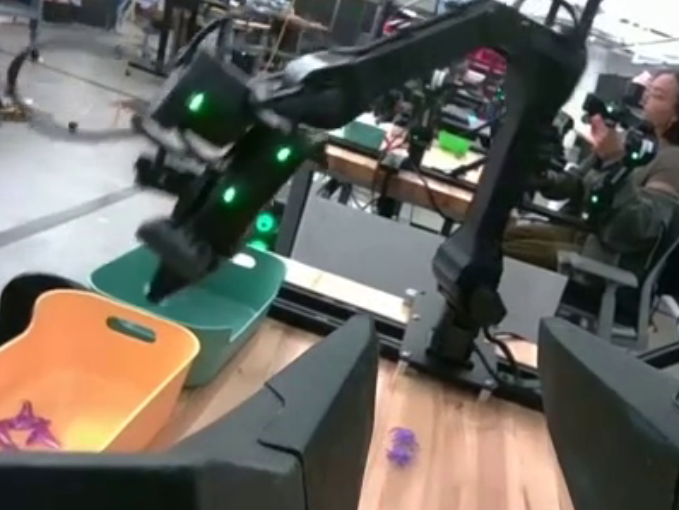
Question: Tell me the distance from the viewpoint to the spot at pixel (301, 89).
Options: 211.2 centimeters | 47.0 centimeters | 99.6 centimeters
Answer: 47.0 centimeters

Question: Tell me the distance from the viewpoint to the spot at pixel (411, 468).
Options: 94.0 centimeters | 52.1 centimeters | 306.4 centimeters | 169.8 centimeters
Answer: 52.1 centimeters

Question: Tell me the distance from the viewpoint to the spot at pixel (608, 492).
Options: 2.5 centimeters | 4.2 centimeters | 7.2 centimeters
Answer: 7.2 centimeters

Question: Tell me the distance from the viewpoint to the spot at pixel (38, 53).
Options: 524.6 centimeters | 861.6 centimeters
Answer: 524.6 centimeters

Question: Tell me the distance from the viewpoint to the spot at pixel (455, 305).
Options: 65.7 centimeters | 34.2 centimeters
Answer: 65.7 centimeters

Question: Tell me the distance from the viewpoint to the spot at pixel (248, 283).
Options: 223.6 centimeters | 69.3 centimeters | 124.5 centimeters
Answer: 69.3 centimeters

